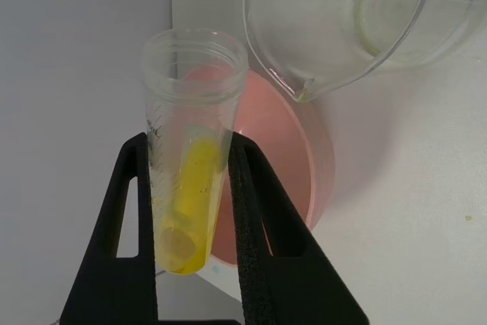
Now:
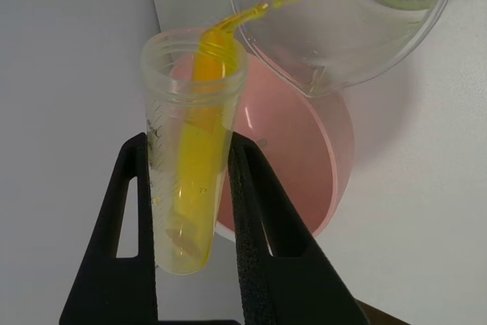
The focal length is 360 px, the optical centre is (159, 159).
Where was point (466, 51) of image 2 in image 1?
[441, 103]
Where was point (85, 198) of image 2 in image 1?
[70, 195]
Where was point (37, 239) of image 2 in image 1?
[13, 223]
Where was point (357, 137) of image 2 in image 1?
[339, 177]
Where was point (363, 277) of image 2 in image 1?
out of view
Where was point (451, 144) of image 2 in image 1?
[423, 190]
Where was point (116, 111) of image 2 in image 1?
[118, 120]
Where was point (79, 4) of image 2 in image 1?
[106, 14]
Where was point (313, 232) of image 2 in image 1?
hidden
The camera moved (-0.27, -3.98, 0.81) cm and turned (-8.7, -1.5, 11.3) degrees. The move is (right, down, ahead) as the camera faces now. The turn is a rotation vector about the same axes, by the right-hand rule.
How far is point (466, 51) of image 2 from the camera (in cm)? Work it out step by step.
Same point in image 1: (441, 103)
Lens distortion: small
Corrected for the turn = (441, 103) rotated by (8.7, 1.5, -11.3) degrees = (448, -16)
Parallax in y = -16 - 51 = -67 px
Pixels from centre = -16 - 159 = -175 px
Depth = (focal length × move down - pixels from centre × move ahead) / parallax = (360 × (-3.98) - (-175) × 0.81) / (-67) = (-1432.8 - (-141.75)) / (-67) = -1291.05 / (-67) = 19.3 cm
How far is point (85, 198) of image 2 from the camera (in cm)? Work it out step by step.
Same point in image 1: (70, 195)
Lens distortion: small
Corrected for the turn = (70, 195) rotated by (8.7, 1.5, -11.3) degrees = (84, 156)
Parallax in y = 156 - 198 = -42 px
Pixels from centre = 156 - 159 = -3 px
Depth = (focal length × move down - pixels from centre × move ahead) / parallax = (360 × (-3.98) - (-3) × 0.81) / (-42) = (-1432.8 - (-2.43)) / (-42) = -1430.37 / (-42) = 34.1 cm
